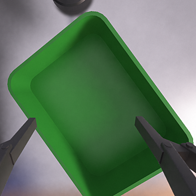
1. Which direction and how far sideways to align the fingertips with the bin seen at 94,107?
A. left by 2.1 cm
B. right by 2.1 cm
B
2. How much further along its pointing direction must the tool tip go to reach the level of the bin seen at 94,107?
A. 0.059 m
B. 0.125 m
B
